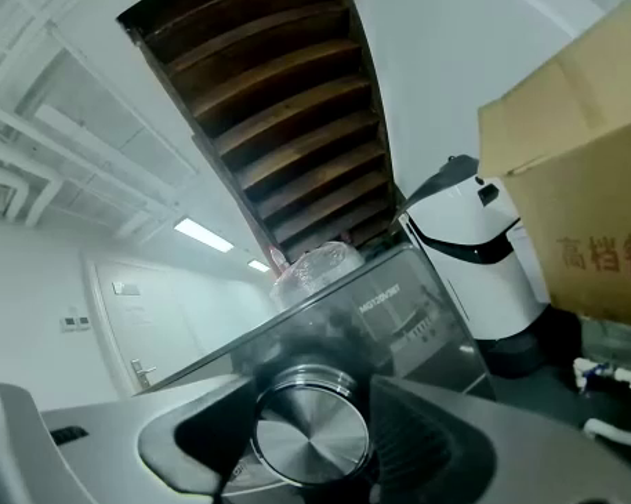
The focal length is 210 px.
**How far from the camera would you say the spot at (466, 170) is? (in centimetres) A rough figure will do.**
85 cm

**How far is the spot at (497, 292) from where the picture was taken? (in centimetres) A rough figure will do.**
72 cm

**Find the distance between the spot at (152, 282) and the camera. (in centimetres) A rough figure will do.**
181 cm

**i need the depth for the spot at (475, 165)
(in centimetres) A rough figure will do.**
85 cm

**How far is the spot at (222, 381) from where the picture was taken? (in centimetres) A rough figure will do.**
7 cm

**What's the depth to the spot at (329, 311)? (in centimetres) A rough figure will do.**
11 cm

